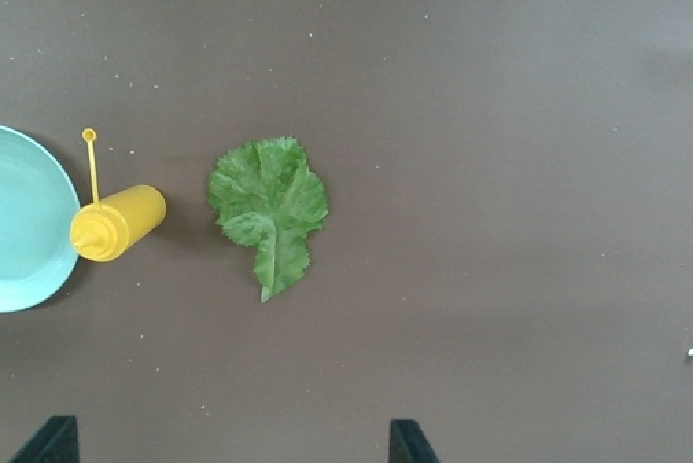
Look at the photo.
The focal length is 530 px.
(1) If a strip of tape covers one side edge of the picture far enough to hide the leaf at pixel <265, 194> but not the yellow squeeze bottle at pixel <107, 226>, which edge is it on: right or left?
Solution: right
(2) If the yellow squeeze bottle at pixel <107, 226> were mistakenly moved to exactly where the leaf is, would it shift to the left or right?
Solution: right
